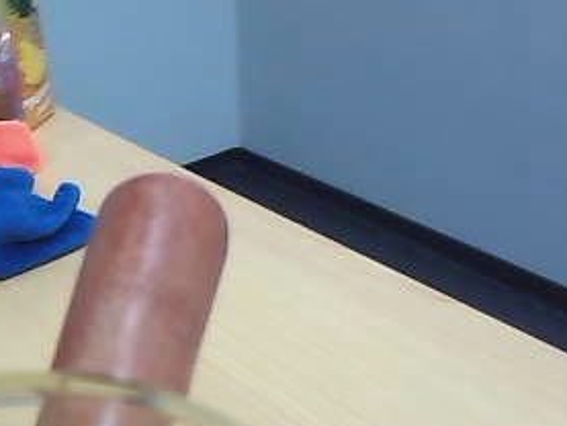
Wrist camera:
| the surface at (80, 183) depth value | 0.84 meters |
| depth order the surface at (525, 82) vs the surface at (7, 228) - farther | The surface at (525, 82) |
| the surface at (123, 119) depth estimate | 2.46 meters |
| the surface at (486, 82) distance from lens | 2.03 meters |
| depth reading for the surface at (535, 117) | 1.96 meters |
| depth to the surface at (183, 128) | 2.60 meters |
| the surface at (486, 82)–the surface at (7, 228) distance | 1.52 meters |
